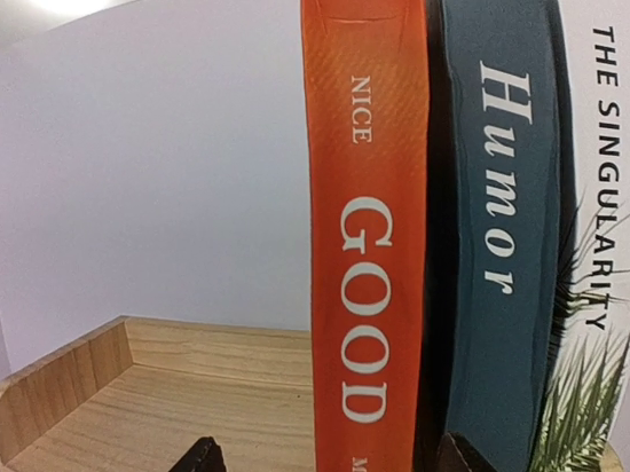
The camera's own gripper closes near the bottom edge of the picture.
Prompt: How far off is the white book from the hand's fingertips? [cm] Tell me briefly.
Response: Something like 17.4 cm.

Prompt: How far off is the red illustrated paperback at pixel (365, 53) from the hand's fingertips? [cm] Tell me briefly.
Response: Something like 11.6 cm.

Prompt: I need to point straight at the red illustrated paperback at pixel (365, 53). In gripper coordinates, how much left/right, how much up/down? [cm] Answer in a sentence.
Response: It's 1.1 cm right and 9.6 cm up in the gripper's frame.

